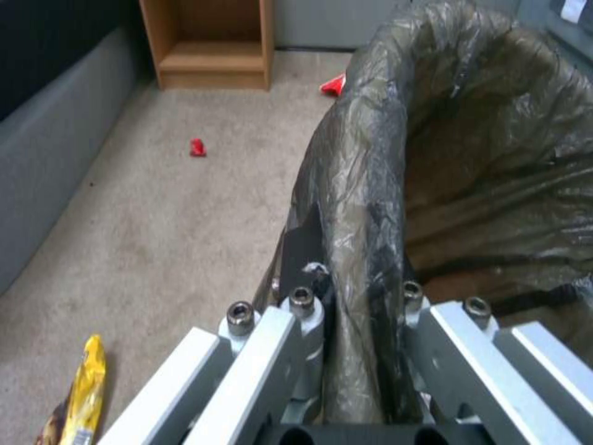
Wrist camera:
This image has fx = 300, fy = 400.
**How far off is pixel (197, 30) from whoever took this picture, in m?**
1.235m from the camera.

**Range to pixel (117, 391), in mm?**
Close to 459mm.

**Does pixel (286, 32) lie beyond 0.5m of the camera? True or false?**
True

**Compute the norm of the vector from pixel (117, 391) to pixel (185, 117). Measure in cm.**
Approximately 67.5cm.

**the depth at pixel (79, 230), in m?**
Close to 0.657m.

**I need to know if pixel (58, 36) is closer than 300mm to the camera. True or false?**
False

